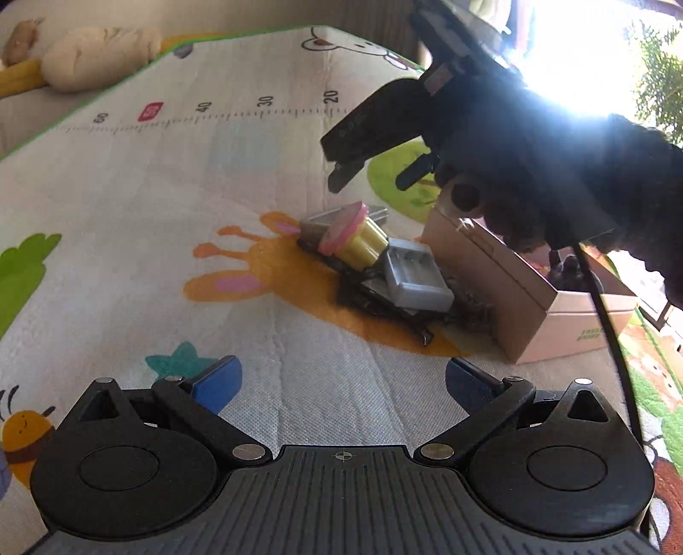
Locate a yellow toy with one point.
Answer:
(363, 243)

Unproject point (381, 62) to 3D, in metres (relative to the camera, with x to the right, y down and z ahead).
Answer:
(0.072, -0.405, 0.483)

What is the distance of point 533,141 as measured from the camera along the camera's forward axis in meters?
0.12

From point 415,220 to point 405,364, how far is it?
0.25 metres

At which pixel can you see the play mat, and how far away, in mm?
(171, 205), 324 mm

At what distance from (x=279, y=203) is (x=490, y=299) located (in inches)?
10.33

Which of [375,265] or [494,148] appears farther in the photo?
[375,265]

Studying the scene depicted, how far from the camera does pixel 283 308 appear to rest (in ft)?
0.74

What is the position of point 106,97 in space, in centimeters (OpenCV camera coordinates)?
(-44.8, -35.1, 40.2)

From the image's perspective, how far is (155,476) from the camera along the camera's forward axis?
0.156 ft

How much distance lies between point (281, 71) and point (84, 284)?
1.493 feet

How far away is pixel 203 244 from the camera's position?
0.914 ft

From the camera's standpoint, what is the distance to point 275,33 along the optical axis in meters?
0.49

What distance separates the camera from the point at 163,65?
46.3 cm

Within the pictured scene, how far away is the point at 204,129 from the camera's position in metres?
0.39

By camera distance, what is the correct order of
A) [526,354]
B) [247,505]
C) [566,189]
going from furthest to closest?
[526,354]
[566,189]
[247,505]

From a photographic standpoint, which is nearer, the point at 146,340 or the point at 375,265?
the point at 146,340

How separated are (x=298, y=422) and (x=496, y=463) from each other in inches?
4.54

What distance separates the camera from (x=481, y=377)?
0.346 feet
